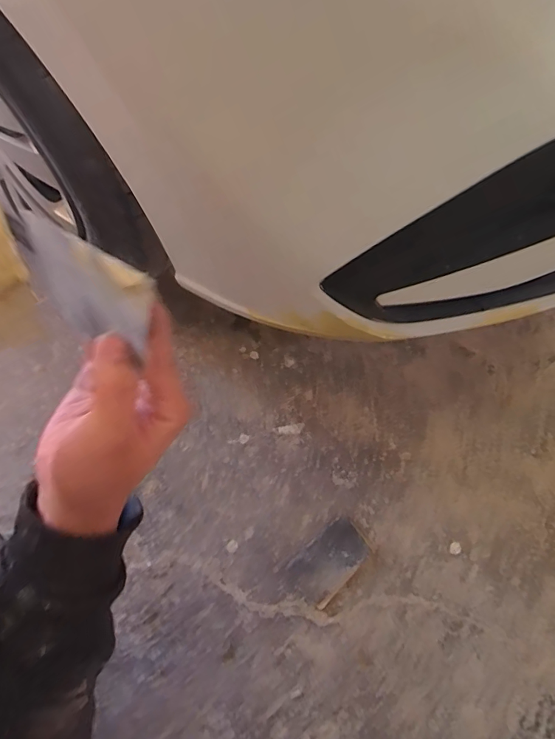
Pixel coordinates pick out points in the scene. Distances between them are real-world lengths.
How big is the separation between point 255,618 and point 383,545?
20.7 centimetres

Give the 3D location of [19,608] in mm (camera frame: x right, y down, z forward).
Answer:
(-158, 148, 283)

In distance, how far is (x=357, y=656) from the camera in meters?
0.60

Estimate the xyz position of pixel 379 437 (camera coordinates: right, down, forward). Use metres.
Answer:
(0.171, 0.112, 0.725)

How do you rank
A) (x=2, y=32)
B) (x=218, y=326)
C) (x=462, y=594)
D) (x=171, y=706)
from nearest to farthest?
(x=2, y=32)
(x=171, y=706)
(x=462, y=594)
(x=218, y=326)

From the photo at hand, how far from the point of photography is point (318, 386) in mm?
754

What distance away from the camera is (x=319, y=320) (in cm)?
46.2

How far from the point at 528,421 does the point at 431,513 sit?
0.785ft

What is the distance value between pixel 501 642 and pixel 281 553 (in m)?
0.33

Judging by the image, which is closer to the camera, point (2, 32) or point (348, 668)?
point (2, 32)

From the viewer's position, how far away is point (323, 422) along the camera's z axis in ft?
2.40

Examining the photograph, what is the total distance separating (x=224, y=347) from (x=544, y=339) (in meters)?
0.59

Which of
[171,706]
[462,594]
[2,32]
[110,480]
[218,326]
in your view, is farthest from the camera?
[218,326]

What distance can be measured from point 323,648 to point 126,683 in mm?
258

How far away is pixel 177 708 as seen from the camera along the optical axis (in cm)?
57.0

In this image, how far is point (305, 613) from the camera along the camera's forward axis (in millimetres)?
616

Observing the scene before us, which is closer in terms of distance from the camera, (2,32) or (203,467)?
(2,32)

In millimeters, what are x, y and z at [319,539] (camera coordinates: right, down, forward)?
(65, 249, 651)

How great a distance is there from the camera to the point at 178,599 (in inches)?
24.35

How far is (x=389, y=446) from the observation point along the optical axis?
0.72 metres

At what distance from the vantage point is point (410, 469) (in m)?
0.70

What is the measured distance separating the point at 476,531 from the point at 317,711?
33.1 cm

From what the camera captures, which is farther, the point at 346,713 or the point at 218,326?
the point at 218,326
